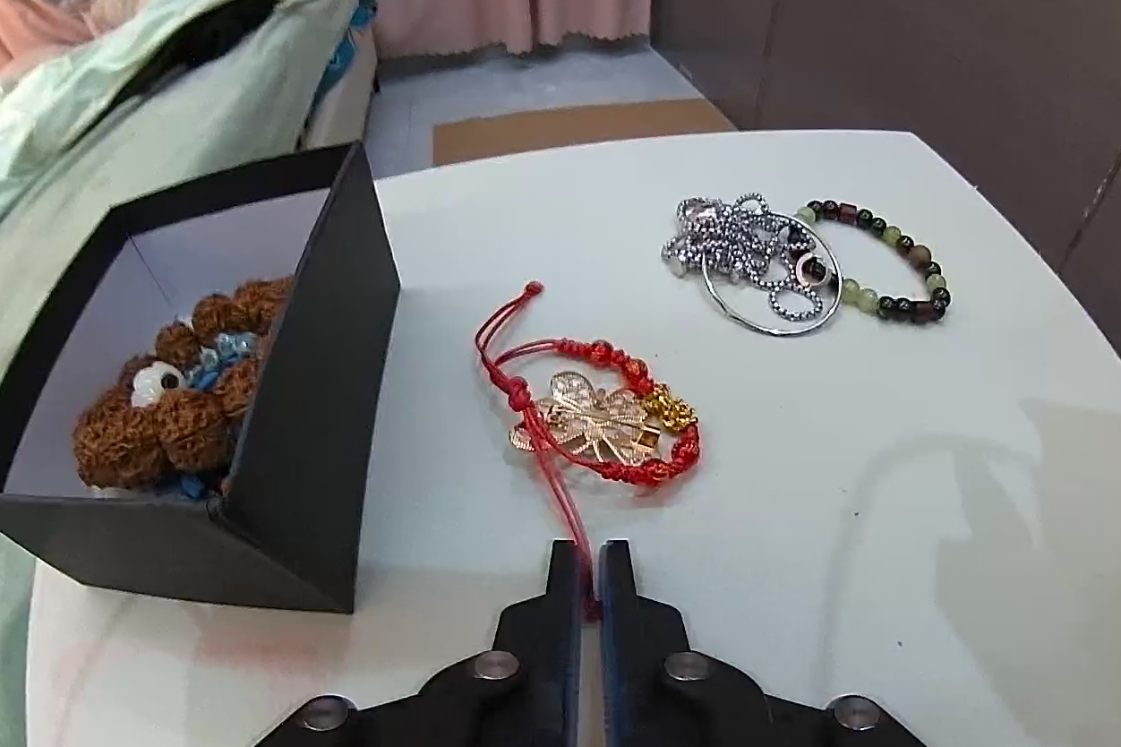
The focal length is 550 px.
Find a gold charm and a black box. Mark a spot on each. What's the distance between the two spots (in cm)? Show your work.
Gold charm: pixel (593, 424), depth ≈ 14.4 cm
Black box: pixel (275, 545), depth ≈ 8.4 cm
Difference in the image plane ≈ 6.0 cm
Depth difference = 14.4 − 8.4 = 6.0 cm
Distance = √(difference in the image plane² + depth difference²) = √(6.0² + 6.0²) = 8.5 cm
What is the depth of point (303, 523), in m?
0.096
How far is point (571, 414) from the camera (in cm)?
14.5
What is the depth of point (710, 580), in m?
0.121
